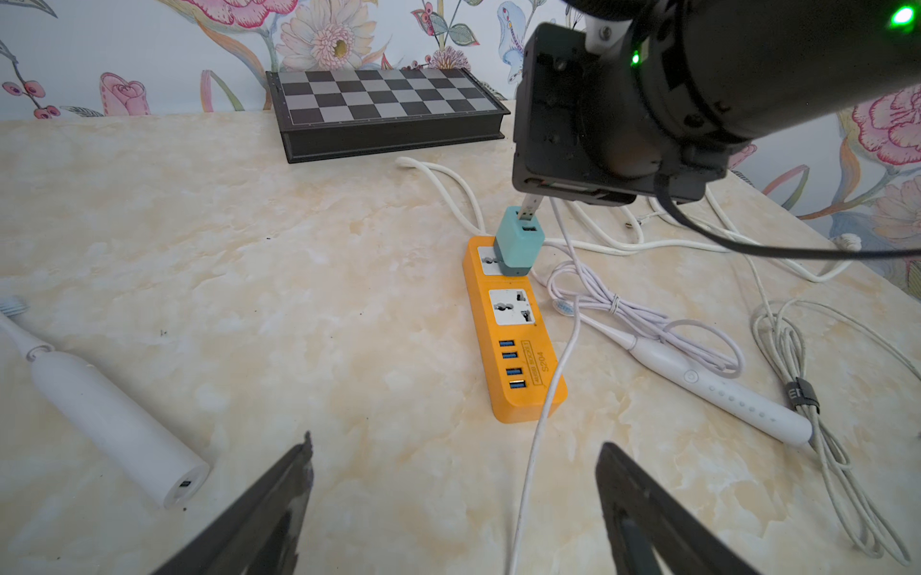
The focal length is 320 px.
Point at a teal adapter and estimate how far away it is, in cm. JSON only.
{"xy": [516, 247], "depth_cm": 26.5}
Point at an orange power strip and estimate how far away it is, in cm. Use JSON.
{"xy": [520, 363], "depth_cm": 23.8}
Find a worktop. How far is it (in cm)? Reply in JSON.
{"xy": [249, 248], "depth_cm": 30.5}
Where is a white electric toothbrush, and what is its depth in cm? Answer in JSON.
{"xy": [110, 413], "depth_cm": 18.9}
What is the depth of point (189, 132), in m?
0.400
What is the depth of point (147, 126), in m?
0.394
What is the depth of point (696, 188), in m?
0.144
